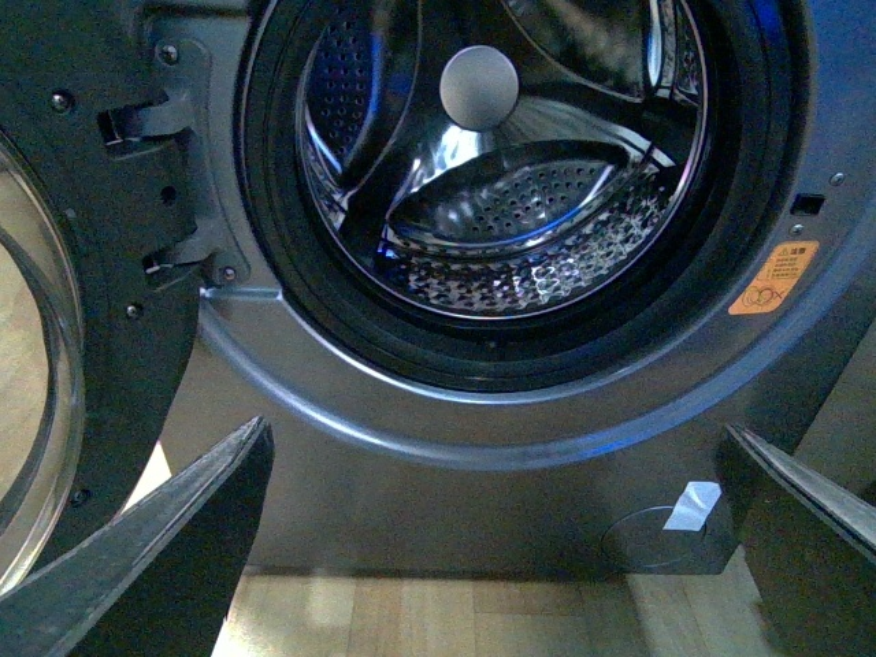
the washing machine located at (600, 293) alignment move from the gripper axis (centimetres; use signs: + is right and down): [+14.1, +15.2]
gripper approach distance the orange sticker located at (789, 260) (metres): 0.292
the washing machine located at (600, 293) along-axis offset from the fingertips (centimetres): 37.9
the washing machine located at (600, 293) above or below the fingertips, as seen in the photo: above
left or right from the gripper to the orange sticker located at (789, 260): right
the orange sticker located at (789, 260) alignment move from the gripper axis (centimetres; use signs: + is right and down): [+24.8, +8.4]
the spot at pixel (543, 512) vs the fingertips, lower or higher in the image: lower
